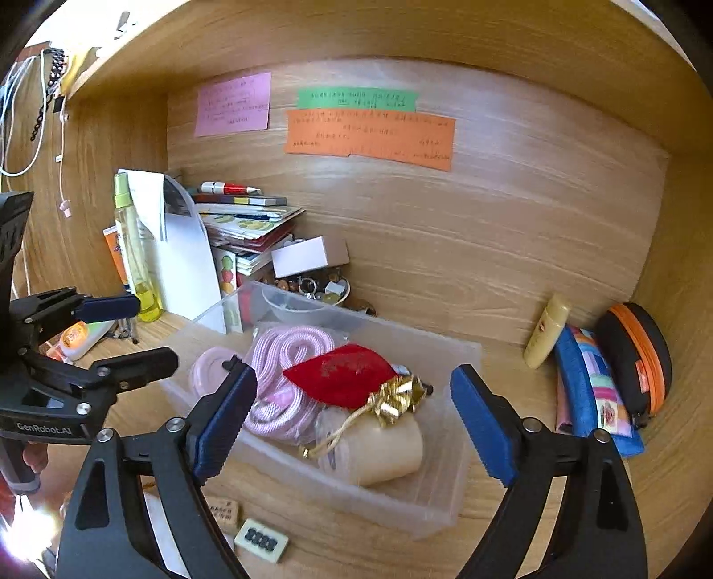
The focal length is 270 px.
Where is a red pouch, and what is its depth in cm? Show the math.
Location: (342, 377)
Opposite edges: (307, 394), (387, 361)
Size in the image = √((387 − 307)² + (394 − 361)²) = 87 px
Physical size ≈ 6.2 cm
Distance from the camera = focal length × physical size ÷ size in the image = 270 × 6.2 ÷ 87 = 19.2 cm
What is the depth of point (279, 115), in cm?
29.7
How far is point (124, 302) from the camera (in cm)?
15.8
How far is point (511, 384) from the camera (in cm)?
28.4
